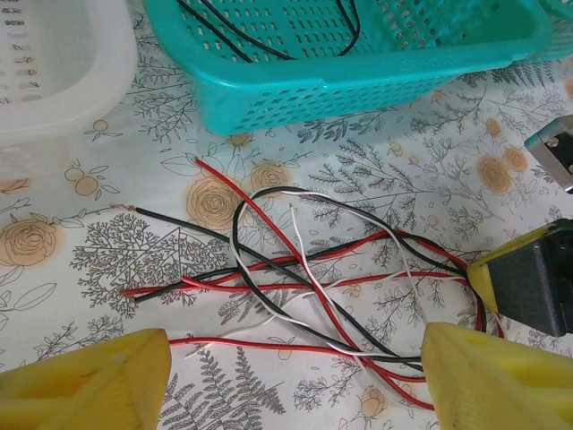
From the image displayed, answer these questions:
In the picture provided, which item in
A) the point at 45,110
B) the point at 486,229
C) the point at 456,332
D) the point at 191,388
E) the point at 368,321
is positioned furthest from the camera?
the point at 486,229

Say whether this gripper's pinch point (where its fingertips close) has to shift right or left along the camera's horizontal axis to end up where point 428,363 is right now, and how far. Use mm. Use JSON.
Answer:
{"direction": "right", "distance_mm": 35}

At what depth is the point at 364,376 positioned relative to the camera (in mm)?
223

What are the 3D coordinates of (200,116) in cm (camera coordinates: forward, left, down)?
(23.0, 5.8, -6.6)

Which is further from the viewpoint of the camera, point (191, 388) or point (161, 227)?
point (161, 227)

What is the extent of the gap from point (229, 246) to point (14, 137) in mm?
133

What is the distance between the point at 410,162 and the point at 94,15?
24.6cm

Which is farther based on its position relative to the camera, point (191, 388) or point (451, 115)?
point (451, 115)

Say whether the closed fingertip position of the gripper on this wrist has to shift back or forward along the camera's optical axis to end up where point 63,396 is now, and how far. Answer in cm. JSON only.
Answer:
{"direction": "back", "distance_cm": 2.9}

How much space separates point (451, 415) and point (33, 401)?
0.09 metres

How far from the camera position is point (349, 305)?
236 millimetres

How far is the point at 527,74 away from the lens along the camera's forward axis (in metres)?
0.40

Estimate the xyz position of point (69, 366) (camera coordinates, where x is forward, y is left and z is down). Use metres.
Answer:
(0.073, 0.046, 0.032)

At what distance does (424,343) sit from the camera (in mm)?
93

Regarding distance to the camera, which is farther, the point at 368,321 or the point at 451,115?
the point at 451,115

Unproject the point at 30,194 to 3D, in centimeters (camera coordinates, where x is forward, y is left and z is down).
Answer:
(19.6, 14.7, -1.2)

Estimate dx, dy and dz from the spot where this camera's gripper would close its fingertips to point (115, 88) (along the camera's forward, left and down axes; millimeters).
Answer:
(28, 63, -79)

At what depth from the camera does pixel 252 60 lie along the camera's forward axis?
0.27 metres

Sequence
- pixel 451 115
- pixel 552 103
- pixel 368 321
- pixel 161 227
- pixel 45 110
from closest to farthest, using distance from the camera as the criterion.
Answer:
1. pixel 45 110
2. pixel 161 227
3. pixel 368 321
4. pixel 451 115
5. pixel 552 103

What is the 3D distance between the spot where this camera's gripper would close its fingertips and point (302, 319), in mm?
133

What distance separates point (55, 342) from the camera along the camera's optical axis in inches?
6.99

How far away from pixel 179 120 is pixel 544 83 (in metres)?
0.42

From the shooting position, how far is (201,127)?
0.24 meters

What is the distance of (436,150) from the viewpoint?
31.2 centimetres

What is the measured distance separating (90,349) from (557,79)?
541 mm

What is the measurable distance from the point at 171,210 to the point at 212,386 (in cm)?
10.6

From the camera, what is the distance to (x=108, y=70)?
122mm
